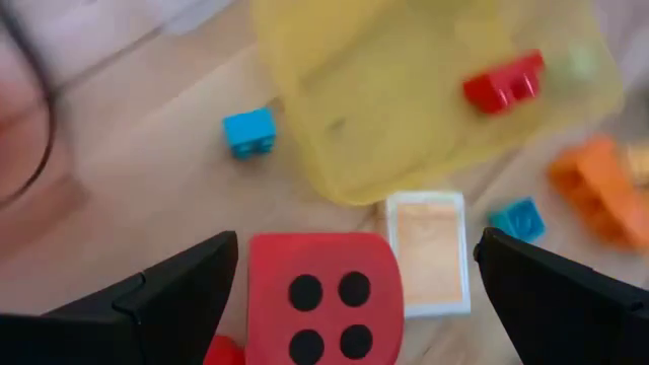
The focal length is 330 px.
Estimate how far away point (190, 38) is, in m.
0.235
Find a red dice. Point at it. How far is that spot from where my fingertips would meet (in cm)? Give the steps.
Where the fingertips would meet: pixel (357, 243), depth ≈ 11.0 cm
Red dice: pixel (326, 292), depth ≈ 15.3 cm
Ahead = object depth - fingertip depth = 15.3 - 11.0 = 4.3 cm
Right of the fingertips ≈ -1.1 cm
Down from the fingertips ≈ 3.1 cm
Distance = √(ahead² + right² + down²) = √(4.3² + (-1.1)² + 3.1²) = 5.4 cm
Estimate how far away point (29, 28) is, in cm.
21.4
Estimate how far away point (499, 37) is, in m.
0.295
